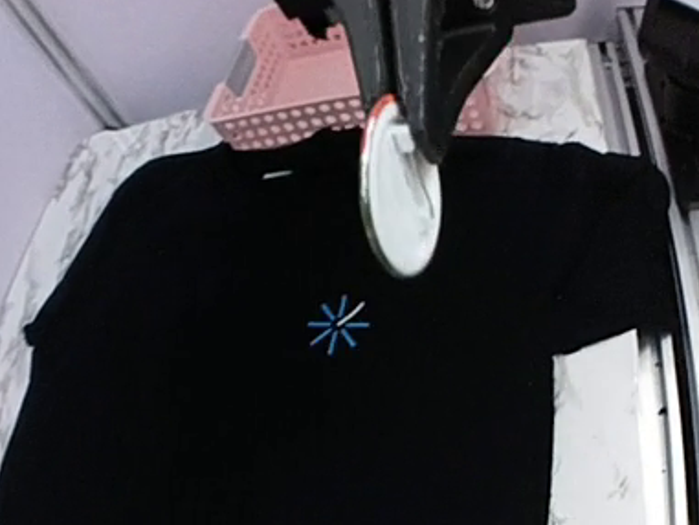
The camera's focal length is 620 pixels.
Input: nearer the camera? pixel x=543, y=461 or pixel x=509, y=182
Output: pixel x=543, y=461
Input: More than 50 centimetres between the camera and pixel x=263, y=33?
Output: yep
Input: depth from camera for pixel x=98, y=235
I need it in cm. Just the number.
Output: 70
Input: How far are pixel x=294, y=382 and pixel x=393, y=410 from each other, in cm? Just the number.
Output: 9
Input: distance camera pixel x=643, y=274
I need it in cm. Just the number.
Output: 44
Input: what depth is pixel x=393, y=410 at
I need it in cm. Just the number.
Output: 45
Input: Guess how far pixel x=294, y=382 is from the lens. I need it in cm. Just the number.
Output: 49
